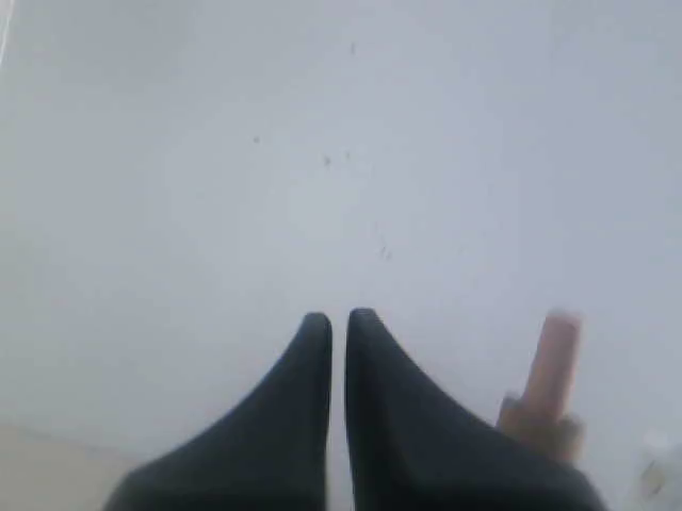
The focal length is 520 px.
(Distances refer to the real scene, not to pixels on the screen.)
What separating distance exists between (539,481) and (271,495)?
1.07 inches

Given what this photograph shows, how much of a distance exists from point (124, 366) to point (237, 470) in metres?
0.495

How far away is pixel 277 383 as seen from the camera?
83 mm

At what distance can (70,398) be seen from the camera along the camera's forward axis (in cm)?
50.6

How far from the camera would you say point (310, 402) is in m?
0.077

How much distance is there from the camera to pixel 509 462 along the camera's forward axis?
0.060 meters

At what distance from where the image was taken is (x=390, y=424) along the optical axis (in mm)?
70

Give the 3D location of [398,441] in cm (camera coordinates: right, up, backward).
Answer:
(0.7, -2.6, -6.5)

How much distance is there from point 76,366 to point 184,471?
51.4cm

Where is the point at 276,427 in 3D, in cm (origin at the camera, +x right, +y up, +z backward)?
(-0.8, -2.6, -6.9)

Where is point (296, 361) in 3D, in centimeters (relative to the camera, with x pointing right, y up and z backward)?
(-0.7, -2.2, -9.0)

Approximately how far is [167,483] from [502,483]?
0.110 feet

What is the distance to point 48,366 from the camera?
505 millimetres

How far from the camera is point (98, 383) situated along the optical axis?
50.4 centimetres

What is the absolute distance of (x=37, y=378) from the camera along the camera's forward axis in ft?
1.662

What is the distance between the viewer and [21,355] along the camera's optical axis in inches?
19.89

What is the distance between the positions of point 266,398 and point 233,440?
13mm
